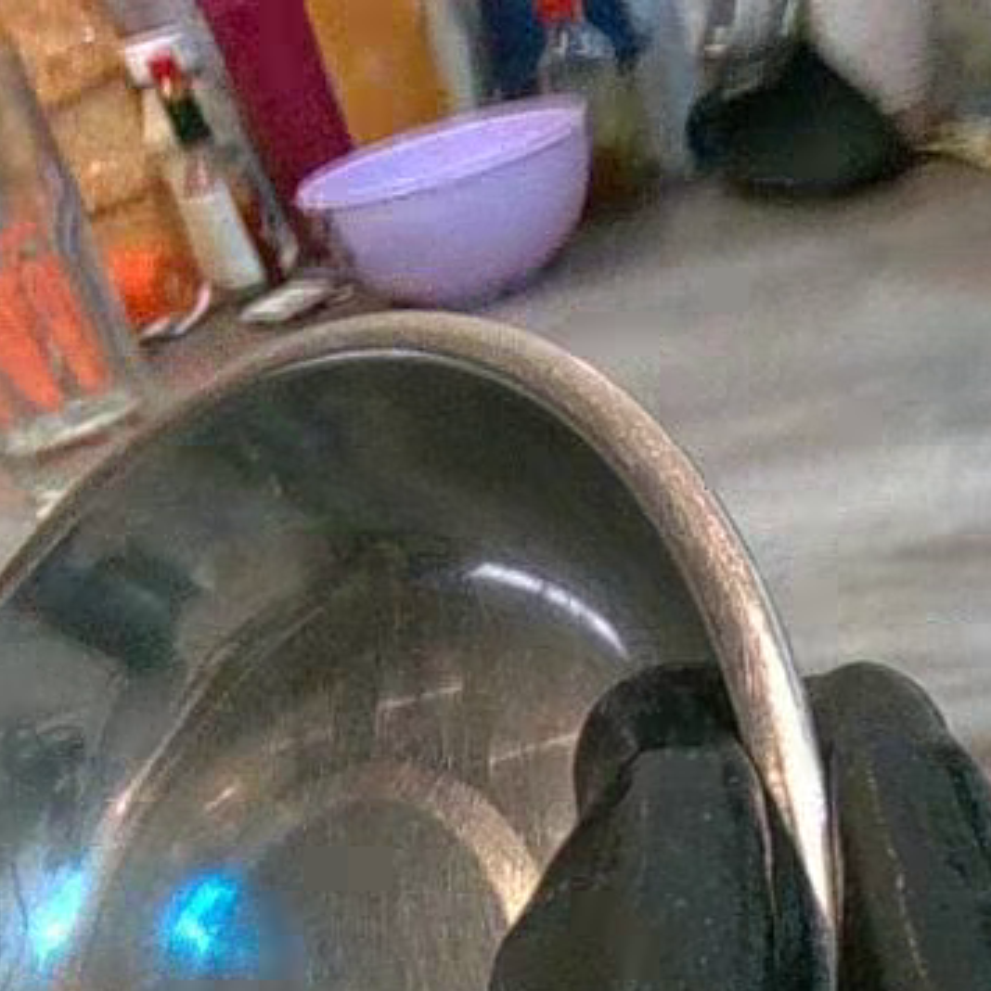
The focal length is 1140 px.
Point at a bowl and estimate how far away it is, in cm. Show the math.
Position in the image: (452, 210)
Opposite edges: (340, 250), (588, 173)
Apparent span = √((588 - 340)² + (250 - 173)²) = 260 px
Actual span ≈ 11.0 cm
Distance = focal length · actual span / apparent span = 1140 · 11.0 / 260 = 48.2 cm
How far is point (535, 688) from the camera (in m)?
0.141
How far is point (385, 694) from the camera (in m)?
0.157
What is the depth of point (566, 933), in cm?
6.6
